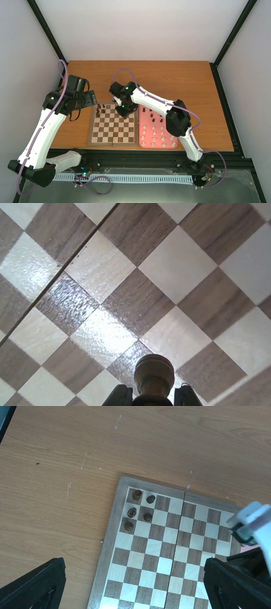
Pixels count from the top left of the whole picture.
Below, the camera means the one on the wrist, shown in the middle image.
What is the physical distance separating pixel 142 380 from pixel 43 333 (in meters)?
0.09

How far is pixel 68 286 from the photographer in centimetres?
15.4

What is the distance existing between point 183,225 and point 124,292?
48 mm

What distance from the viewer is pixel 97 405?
17.8cm

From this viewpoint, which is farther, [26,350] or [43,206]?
[26,350]

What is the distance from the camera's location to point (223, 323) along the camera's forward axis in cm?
14.4

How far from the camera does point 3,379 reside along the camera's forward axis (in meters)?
0.18

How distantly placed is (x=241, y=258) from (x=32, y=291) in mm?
118

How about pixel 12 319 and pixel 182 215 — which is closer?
pixel 182 215

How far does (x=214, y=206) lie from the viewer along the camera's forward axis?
0.13 meters

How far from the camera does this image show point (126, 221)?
0.14m

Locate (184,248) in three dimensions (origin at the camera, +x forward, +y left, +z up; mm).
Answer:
(136, -25, 29)

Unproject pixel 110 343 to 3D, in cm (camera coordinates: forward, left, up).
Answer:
(16.1, 1.5, -2.4)

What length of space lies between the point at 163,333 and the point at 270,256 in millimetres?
69

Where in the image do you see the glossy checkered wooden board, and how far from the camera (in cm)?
(137, 265), 14.3 cm

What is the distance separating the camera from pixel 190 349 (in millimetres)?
153

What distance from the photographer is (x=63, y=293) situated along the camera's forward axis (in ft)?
0.51
